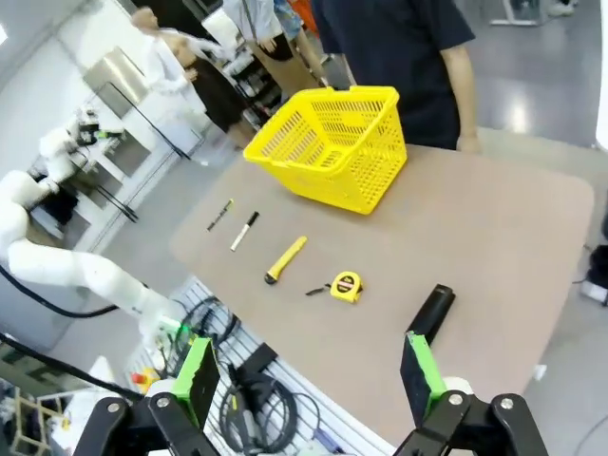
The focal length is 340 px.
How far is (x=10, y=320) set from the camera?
9.813 feet

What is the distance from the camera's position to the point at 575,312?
112.5 cm

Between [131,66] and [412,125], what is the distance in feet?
13.10

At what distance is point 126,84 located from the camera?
3.60 metres

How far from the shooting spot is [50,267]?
0.80 meters

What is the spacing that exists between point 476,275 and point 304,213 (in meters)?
0.47

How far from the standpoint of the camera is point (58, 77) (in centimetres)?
304.5

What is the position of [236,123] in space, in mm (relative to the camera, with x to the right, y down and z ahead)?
(-523, -864, 2538)

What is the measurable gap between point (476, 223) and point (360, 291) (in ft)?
0.86

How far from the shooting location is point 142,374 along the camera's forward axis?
3.179ft

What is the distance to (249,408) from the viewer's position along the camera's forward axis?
784 mm

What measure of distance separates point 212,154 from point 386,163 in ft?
11.40

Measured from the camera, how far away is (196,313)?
3.668ft

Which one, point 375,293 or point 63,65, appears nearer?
point 375,293

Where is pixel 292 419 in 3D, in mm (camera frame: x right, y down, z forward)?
(-27, 422, 719)

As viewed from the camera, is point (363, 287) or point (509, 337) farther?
point (363, 287)

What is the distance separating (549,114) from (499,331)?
1948 millimetres

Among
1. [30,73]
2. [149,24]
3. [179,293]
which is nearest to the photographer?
[179,293]

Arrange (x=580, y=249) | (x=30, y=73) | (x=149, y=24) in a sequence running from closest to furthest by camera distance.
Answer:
1. (x=580, y=249)
2. (x=149, y=24)
3. (x=30, y=73)

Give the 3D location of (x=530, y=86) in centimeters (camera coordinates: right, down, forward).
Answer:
(157.8, -103.8, 188.0)

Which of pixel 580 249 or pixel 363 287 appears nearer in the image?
pixel 580 249

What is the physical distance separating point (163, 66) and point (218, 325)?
1.89 metres

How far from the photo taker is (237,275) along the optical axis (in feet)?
2.94
